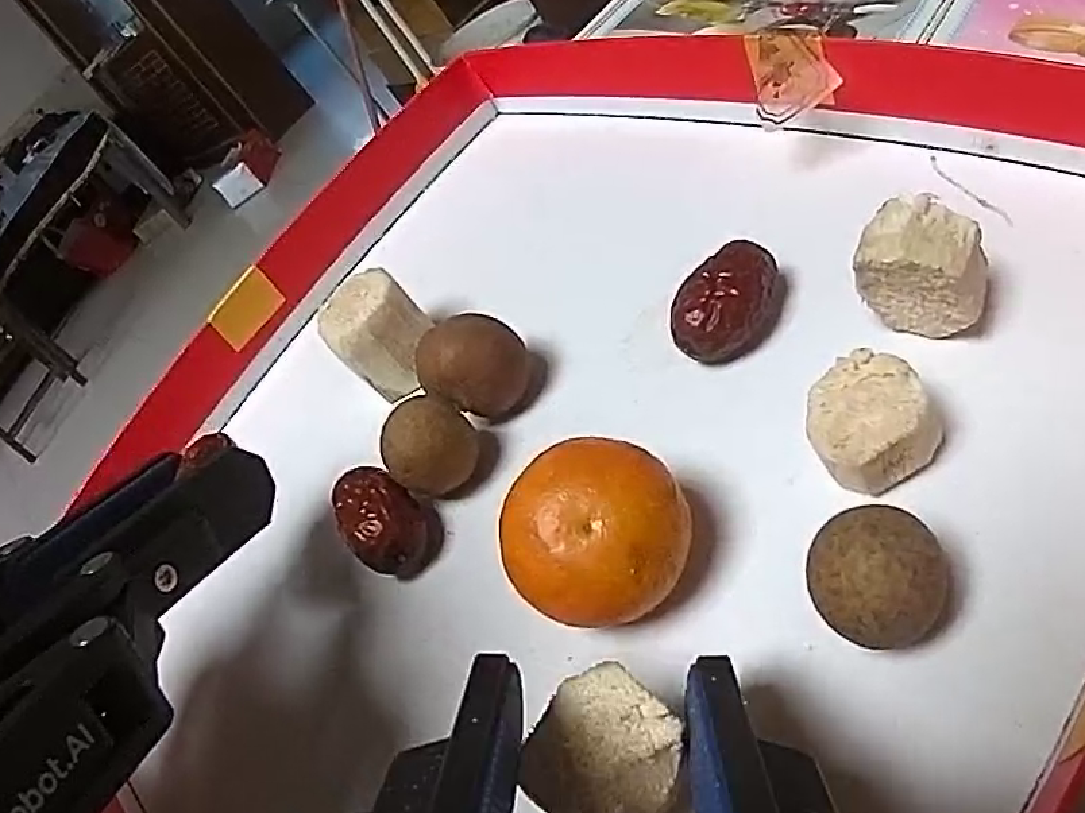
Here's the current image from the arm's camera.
1. If a sheet were pulled sideways across the picture so it covered the orange located at <593, 522> before the smooth round brown fruit located at <877, 572>, which side would it come from, right or left?
left
2. Would sliding the orange located at <593, 522> a little leftward in the image bring it nearer to the smooth round brown fruit located at <877, 572>?
no
